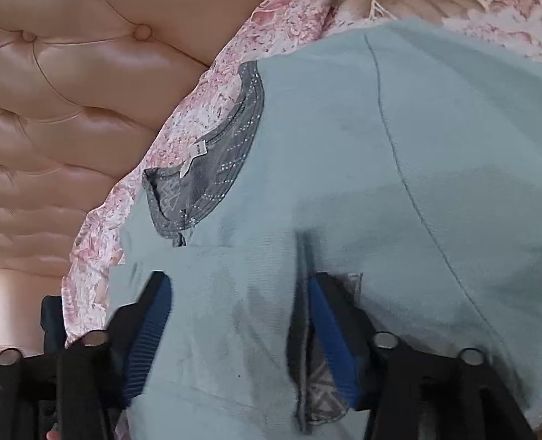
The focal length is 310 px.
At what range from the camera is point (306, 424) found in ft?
0.35

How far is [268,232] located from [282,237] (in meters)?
0.01

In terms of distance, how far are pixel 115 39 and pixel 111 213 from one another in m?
0.25

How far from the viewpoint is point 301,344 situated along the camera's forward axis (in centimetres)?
11.7

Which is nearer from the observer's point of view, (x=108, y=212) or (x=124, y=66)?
(x=124, y=66)

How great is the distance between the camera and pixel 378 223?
0.11 meters

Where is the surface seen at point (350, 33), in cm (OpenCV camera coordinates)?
(4.0, -8.6, 12.6)

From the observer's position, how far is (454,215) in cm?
8.8

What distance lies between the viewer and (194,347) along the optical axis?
16.3cm

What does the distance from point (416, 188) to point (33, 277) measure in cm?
91.4

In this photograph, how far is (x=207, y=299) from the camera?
161 mm

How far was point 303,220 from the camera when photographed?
0.431 ft

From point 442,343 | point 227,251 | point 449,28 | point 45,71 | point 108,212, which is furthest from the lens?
point 108,212

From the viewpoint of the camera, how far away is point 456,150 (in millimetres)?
90

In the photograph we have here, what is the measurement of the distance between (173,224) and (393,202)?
161mm

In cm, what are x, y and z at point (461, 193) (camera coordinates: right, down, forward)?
(6.1, -0.7, 8.7)

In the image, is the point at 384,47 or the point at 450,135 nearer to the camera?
the point at 450,135

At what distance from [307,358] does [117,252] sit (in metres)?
0.33

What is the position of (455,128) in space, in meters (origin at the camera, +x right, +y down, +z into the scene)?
(0.064, -0.030, 0.091)

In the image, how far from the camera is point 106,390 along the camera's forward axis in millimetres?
62

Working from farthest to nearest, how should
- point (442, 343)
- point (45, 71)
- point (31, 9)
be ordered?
point (45, 71) > point (31, 9) > point (442, 343)

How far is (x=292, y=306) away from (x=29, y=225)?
0.65 metres

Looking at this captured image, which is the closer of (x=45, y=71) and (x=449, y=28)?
(x=449, y=28)
